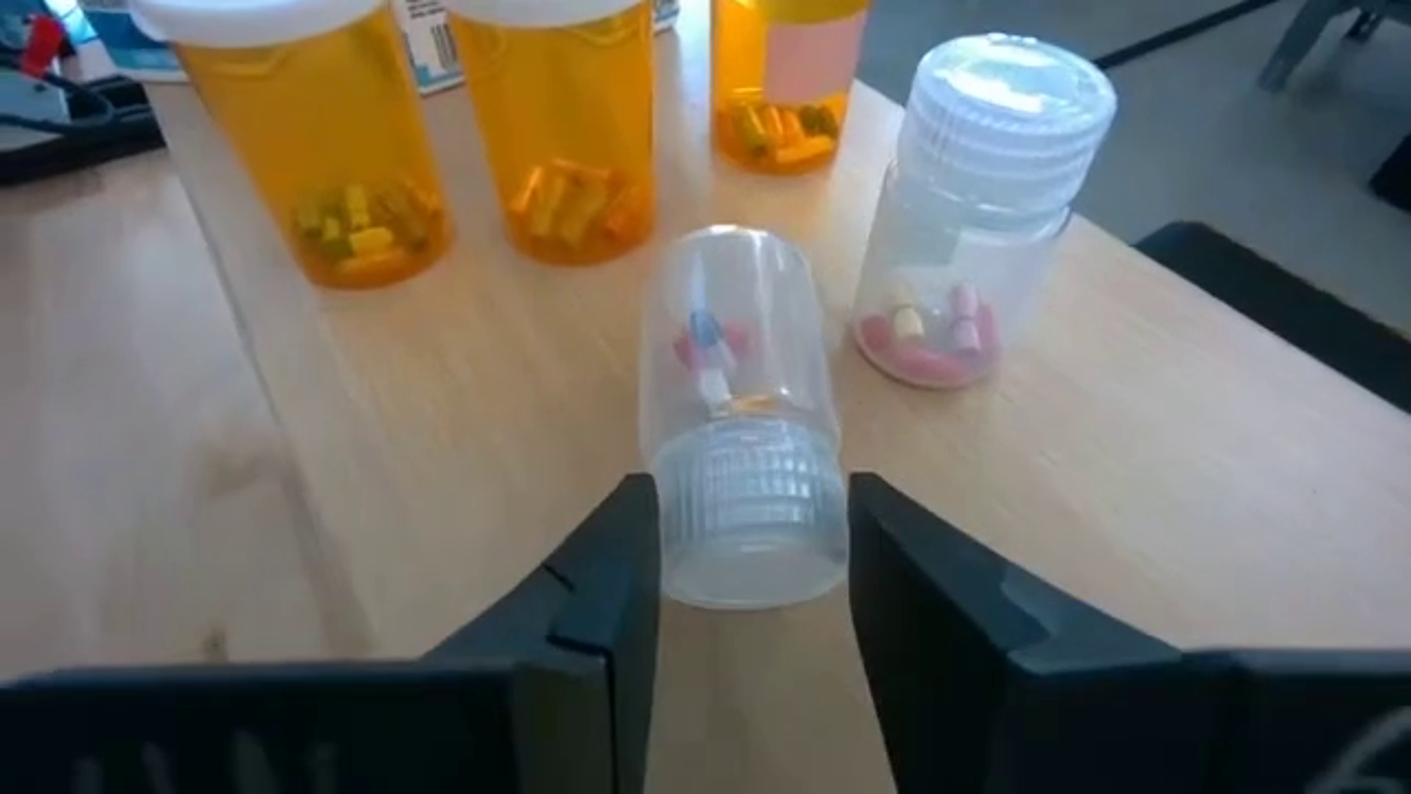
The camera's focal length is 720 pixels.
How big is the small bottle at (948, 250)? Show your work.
Actual span ≈ 6.6 cm
Endpoints: (895, 378), (1036, 42)
Span in the image = √((1036 − 895)² + (378 − 42)²) = 364 px
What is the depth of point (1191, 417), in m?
0.151
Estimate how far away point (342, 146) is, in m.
0.143
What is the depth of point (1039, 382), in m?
0.157
